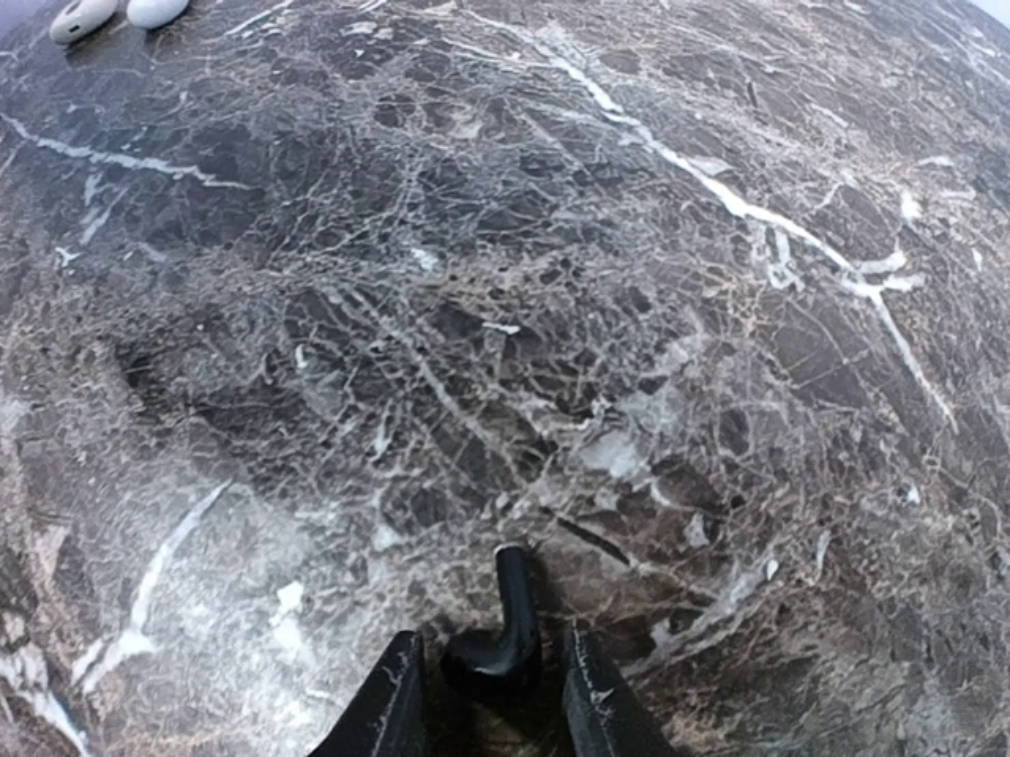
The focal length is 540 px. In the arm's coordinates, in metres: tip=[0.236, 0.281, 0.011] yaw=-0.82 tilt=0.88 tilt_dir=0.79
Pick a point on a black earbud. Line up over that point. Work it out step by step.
Black earbud: pixel (493, 669)
Going straight down, the gripper lands at: (491, 654)
Error right in the picture ~ 0.001 m
Error up in the picture ~ -0.002 m
Picture right, in the arm's axes = (cos(yaw), sin(yaw)) = (cos(-0.82), sin(-0.82)) = (0.682, -0.731)
Picture up, in the arm's axes = (-sin(yaw), cos(yaw)) = (0.731, 0.682)
Move = error right * picture right + error up * picture up = 0.001 * (0.682, -0.731) + (-0.002) * (0.731, 0.682) = (-0.001, -0.002) m
Target = tip + move = (0.236, 0.281) + (-0.001, -0.002) = (0.235, 0.279) m
Length of the move = sqrt((-0.001)**2 + (-0.002)**2) = 0.002 m
Lined up before the move (within 0.02 m)? 0.002 < 0.02, so yes
